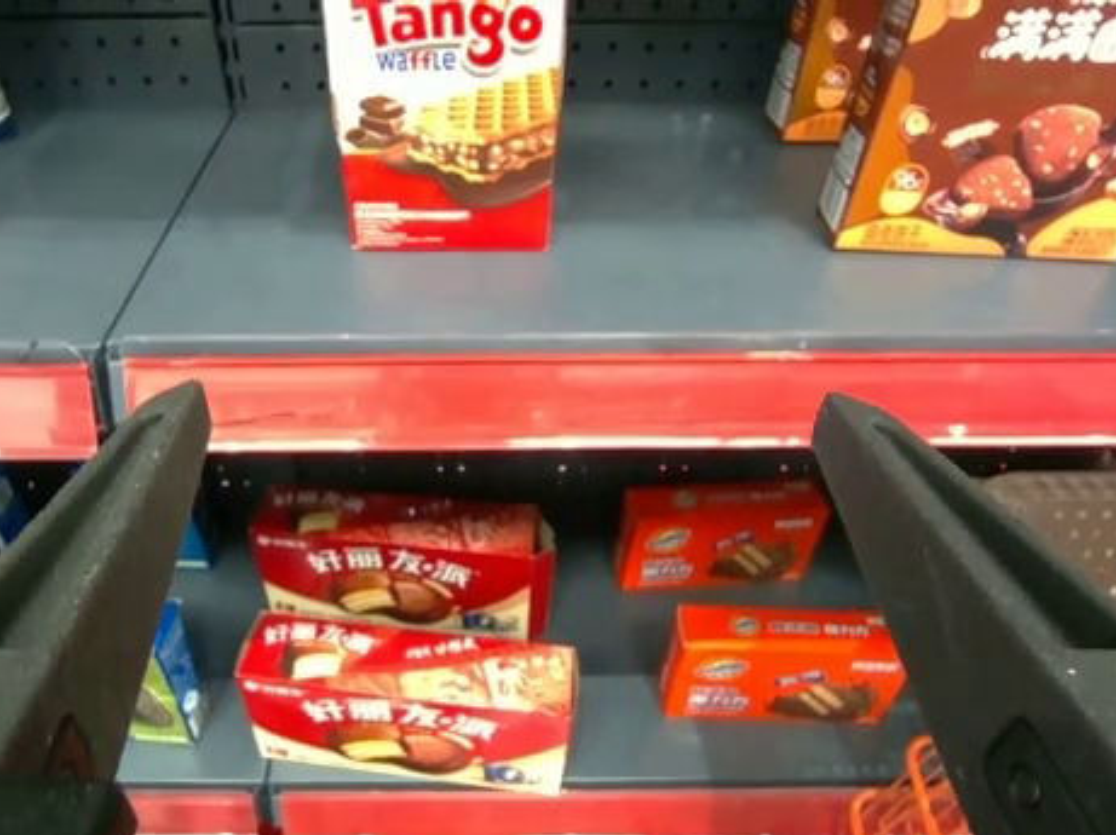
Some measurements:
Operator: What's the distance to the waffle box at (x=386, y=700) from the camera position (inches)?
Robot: 22.1 inches, roughly.
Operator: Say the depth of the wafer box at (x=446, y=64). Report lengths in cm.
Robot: Around 36.6 centimeters.
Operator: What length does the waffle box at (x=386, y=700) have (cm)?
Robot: Roughly 24.1 centimeters at its longest.
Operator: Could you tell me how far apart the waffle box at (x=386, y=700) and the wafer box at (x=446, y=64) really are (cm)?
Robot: About 41.5 centimeters apart.
